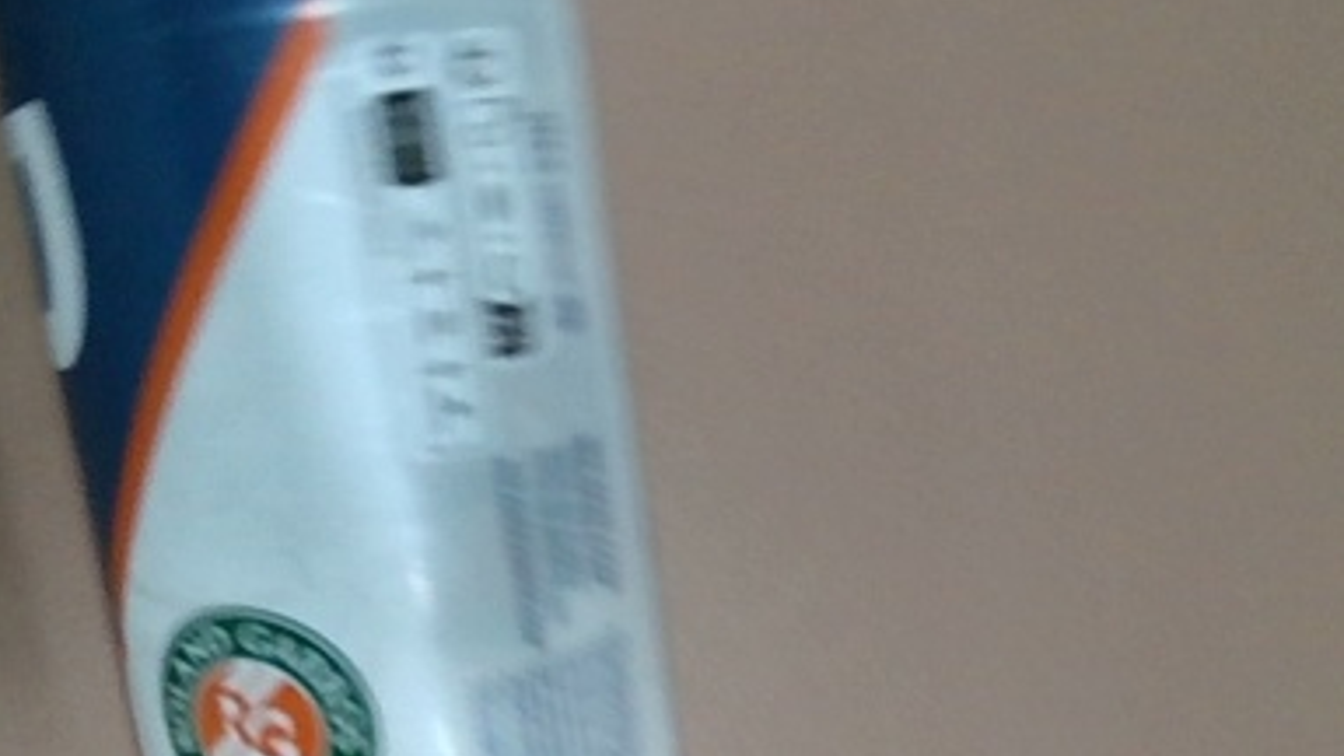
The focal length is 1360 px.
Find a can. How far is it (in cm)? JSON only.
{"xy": [292, 61], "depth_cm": 13.6}
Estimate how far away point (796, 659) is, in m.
0.248
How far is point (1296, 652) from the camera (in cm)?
27.6
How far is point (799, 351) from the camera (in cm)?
23.7
